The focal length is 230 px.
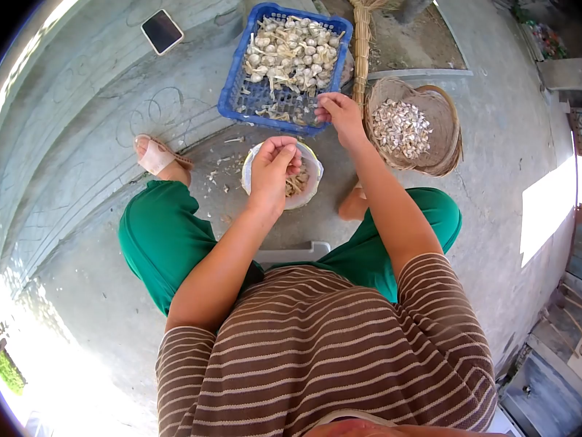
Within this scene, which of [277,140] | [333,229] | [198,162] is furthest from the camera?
[333,229]

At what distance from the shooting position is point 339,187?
0.83 meters

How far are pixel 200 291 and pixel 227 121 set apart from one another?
0.50m

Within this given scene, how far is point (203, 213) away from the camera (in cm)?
80.9

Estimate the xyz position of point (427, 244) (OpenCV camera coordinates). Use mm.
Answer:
(218, 40, 311)

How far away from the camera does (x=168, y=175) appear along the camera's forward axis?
0.59 metres

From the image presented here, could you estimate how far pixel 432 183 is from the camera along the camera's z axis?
0.87 m

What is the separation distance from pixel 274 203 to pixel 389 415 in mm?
294

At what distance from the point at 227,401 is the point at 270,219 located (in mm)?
244

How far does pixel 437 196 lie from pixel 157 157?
0.71 m

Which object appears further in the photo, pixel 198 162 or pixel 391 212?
pixel 198 162

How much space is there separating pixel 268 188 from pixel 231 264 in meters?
0.12

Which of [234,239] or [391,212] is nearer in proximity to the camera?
[234,239]

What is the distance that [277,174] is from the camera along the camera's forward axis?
12.24 inches

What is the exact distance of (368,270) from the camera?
449mm

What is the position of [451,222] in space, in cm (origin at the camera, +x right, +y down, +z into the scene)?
(31.0, 0.5, 35.6)

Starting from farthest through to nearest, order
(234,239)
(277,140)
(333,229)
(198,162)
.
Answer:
(333,229), (198,162), (277,140), (234,239)

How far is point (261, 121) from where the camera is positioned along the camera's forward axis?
1.642 ft

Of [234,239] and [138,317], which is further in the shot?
[138,317]

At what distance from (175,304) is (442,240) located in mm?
475

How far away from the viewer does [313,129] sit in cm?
49.8

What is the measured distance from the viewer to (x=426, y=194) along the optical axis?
381mm

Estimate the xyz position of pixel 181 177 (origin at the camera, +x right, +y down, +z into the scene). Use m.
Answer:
(-0.330, -0.124, 0.610)
